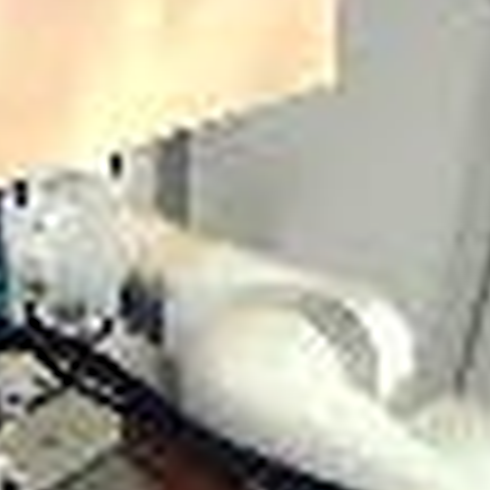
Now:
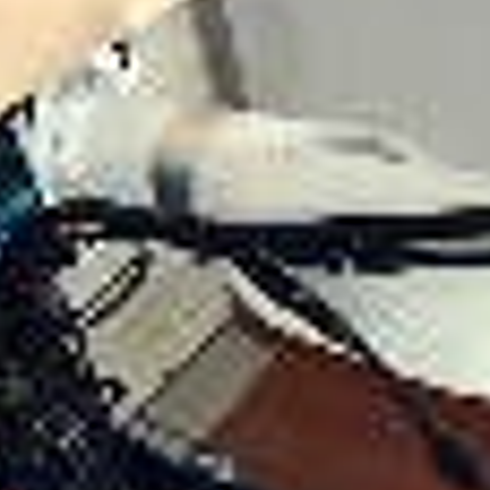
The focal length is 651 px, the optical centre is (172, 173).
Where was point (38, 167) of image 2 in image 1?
[12, 249]
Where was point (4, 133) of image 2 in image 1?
out of view
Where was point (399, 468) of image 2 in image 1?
out of view
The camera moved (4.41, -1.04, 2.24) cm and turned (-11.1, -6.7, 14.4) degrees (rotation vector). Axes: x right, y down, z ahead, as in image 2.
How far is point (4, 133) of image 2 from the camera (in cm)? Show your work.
In image 1: out of view, so can't triangulate
Estimated depth ≈ 50.9 cm
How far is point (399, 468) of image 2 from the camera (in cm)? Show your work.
In image 1: out of view, so can't triangulate
Estimated depth ≈ 146.4 cm
